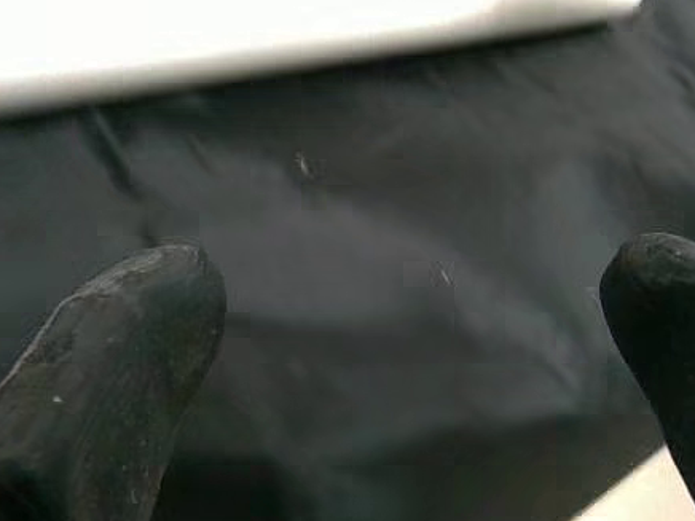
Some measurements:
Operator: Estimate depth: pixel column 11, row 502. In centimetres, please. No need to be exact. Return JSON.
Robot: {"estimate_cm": 6}
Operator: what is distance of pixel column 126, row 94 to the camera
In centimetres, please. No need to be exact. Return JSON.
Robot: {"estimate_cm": 15}
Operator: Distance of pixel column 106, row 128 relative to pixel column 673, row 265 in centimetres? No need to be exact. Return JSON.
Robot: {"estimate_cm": 12}
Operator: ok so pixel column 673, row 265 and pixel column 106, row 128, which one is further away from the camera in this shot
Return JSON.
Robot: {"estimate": "pixel column 106, row 128"}
